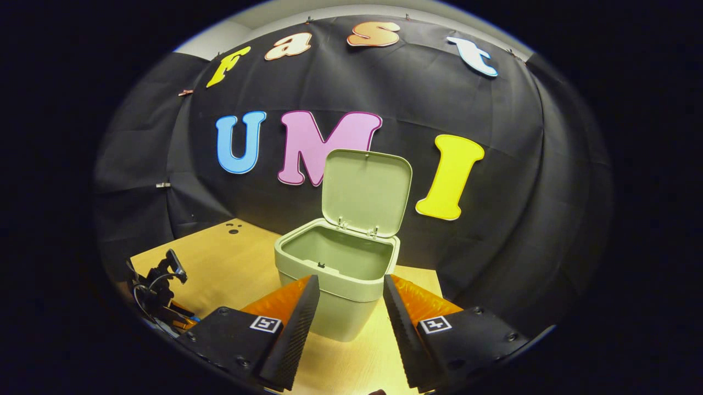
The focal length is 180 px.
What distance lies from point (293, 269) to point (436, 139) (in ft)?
1.630

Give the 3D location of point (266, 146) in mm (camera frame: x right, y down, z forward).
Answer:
(-319, -237, 570)

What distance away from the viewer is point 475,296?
517 millimetres

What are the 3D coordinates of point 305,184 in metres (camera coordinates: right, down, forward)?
(-0.160, -0.075, 0.597)

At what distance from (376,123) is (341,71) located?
0.249 meters

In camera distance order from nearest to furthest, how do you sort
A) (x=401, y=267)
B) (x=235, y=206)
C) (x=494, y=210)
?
(x=494, y=210) < (x=401, y=267) < (x=235, y=206)

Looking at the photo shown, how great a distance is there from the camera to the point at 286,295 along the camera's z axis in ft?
0.341

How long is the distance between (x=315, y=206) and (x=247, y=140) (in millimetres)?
405

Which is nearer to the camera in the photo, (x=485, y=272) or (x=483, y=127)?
(x=483, y=127)

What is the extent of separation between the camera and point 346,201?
0.395m

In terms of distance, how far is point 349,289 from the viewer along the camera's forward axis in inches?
8.23

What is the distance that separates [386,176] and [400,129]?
21.6 centimetres

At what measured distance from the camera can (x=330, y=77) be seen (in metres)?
0.427

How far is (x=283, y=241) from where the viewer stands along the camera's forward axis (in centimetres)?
29.2

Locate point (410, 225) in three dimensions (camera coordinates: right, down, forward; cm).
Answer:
(19.8, 8.5, 56.7)

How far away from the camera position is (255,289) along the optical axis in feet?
1.325

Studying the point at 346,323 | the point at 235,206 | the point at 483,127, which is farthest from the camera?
the point at 235,206

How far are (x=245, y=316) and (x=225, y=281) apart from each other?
51.5cm

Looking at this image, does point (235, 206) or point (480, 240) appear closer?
point (480, 240)

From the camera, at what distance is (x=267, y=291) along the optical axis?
41.3cm

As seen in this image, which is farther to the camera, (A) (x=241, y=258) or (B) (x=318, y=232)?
(A) (x=241, y=258)

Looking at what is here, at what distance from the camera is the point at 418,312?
81 mm

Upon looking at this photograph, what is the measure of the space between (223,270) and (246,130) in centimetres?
59.2
